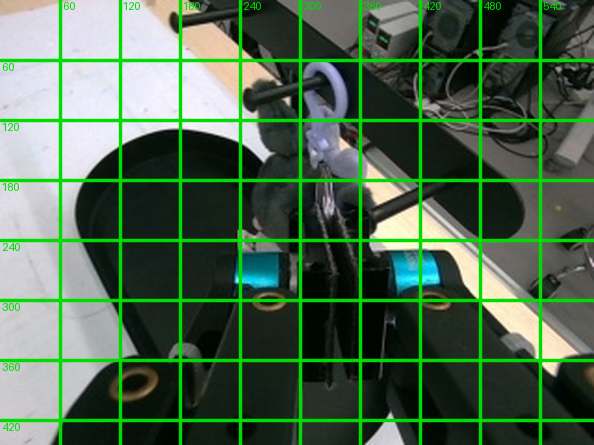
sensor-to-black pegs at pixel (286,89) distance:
0.157 m
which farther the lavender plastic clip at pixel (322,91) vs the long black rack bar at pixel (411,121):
The lavender plastic clip
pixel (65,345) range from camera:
0.272 m
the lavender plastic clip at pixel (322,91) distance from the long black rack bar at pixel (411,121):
0.047 m
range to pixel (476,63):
1.488 m
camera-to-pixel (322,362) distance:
0.083 m
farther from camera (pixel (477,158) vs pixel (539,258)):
Pixel (539,258)
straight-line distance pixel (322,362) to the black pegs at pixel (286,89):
0.109 m
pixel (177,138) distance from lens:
0.365 m
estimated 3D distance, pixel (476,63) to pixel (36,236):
1.569 m
